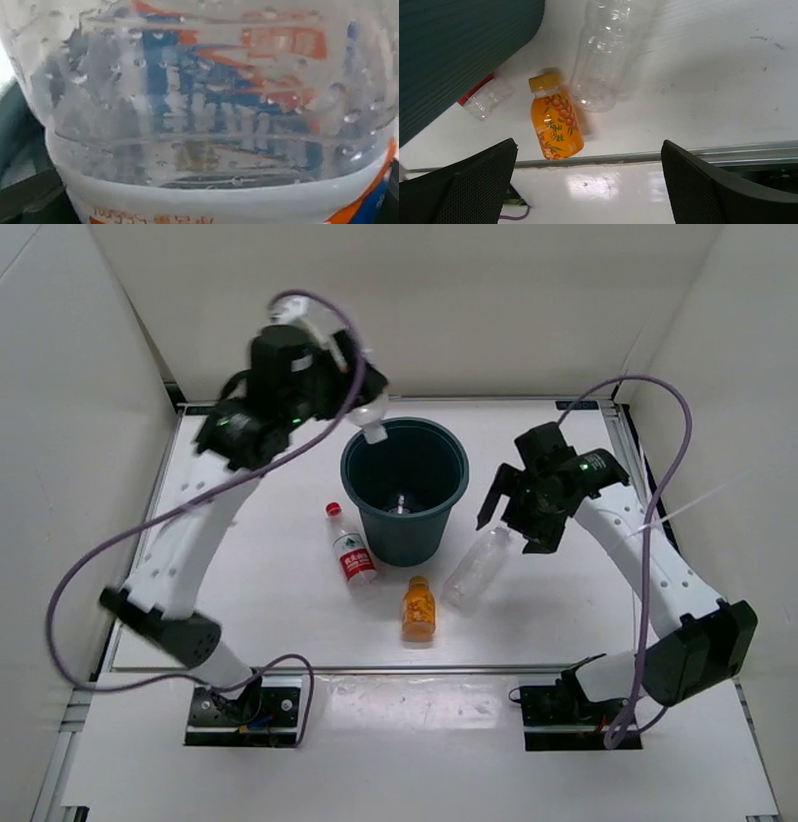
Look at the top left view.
Measure how far the blue-white-label bottle seen at (x=239, y=194) is from the gripper's fingertips. (in centimeters)
6.4 cm
